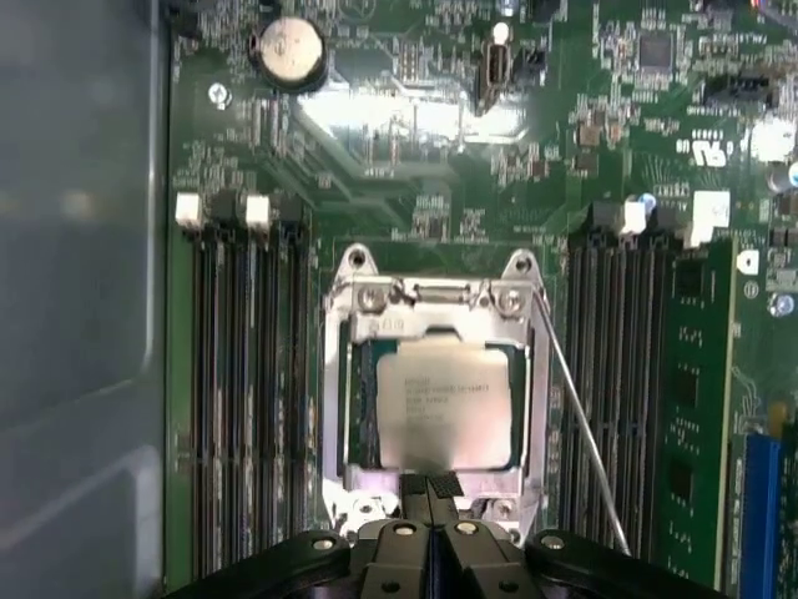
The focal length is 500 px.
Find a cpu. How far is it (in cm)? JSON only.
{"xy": [447, 402], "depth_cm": 16.3}
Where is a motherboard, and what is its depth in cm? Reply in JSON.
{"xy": [412, 162], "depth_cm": 16.8}
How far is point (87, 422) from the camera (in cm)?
12.7
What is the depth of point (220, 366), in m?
0.165
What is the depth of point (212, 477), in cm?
16.6
